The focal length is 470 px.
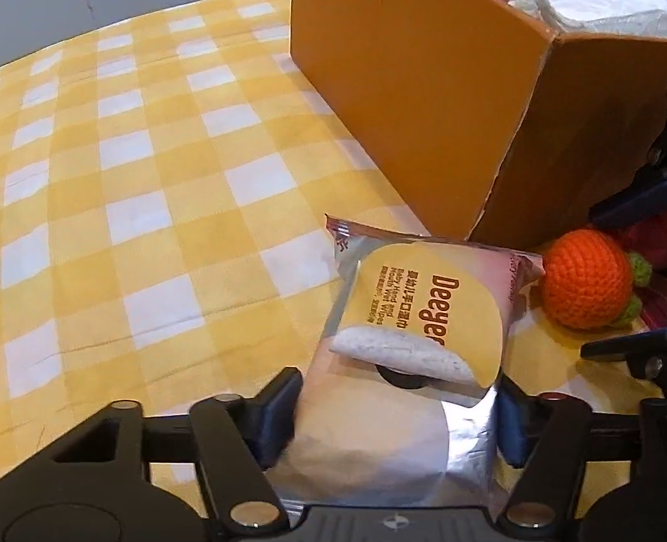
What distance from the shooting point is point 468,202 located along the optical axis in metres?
0.17

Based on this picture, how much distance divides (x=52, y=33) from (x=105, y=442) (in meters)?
1.59

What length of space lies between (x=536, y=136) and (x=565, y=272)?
57mm

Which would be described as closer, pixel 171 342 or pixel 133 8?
pixel 171 342

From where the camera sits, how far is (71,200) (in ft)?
0.70

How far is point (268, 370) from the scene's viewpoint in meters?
0.17

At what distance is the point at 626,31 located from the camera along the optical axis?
6.22 inches

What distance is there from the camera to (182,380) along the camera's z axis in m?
0.16

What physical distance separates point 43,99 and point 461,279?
30.6cm

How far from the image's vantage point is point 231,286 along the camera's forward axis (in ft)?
0.61

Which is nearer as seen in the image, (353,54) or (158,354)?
(158,354)

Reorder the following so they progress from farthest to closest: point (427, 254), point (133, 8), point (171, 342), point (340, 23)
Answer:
point (133, 8)
point (340, 23)
point (171, 342)
point (427, 254)

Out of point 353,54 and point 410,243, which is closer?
point 410,243

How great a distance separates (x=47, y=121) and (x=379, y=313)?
260 millimetres

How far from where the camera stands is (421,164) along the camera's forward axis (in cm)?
19.8

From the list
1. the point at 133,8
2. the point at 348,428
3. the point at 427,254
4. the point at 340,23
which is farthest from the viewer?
the point at 133,8

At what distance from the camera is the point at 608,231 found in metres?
0.17

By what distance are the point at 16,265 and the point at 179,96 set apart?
145 mm

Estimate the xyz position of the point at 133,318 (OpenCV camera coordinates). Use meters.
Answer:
(-0.080, 0.019, 0.175)

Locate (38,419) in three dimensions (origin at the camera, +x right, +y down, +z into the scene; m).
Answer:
(-0.113, 0.055, 0.145)

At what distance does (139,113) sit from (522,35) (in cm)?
22.6

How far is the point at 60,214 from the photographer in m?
0.21

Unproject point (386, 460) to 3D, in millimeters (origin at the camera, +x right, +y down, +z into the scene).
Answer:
(11, 42, 97)
